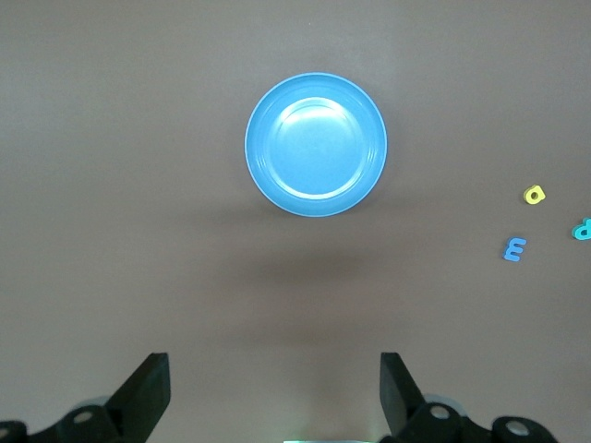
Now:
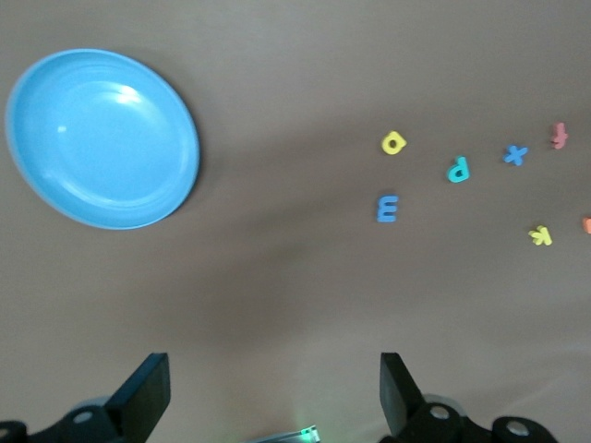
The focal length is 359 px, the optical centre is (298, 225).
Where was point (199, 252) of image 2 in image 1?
[346, 251]
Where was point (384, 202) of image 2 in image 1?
[513, 243]
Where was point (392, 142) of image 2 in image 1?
[534, 194]
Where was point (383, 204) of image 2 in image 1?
[512, 244]
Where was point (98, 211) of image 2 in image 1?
[283, 197]
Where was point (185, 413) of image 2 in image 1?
[281, 396]
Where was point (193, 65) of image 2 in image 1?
[394, 101]
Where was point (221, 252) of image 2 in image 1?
[364, 255]
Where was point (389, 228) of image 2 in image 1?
[511, 266]
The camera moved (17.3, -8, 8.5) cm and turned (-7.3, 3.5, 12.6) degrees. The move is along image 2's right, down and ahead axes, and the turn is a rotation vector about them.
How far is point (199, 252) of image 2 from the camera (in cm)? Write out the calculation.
Match in image 1: (346, 251)
Lens distortion: small
Corrected for the turn = (346, 251) rotated by (7.3, -3.5, -12.6) degrees = (323, 197)
Parallax in x = 323 − 199 = 124 px
Pixels from centre = 323 − 298 = 25 px
Depth = (focal length × move right − pixels from centre × move ahead) ÷ parallax = (359 × 17.3 − 25 × 8.5) ÷ 124 = (6210.7 − 212.5) ÷ 124 = 5998.2 ÷ 124 = 48.4 cm
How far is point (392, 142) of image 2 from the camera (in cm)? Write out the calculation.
Match in image 1: (534, 194)
Lens distortion: small
Corrected for the turn = (534, 194) rotated by (7.3, -3.5, -12.6) degrees = (493, 101)
Parallax in x = 493 − 392 = 101 px
Pixels from centre = 493 − 298 = 195 px
Depth = (focal length × move right − pixels from centre × move ahead) ÷ parallax = (359 × 17.3 − 195 × 8.5) ÷ 101 = (6210.7 − 1657.5) ÷ 101 = 4553.2 ÷ 101 = 45.1 cm
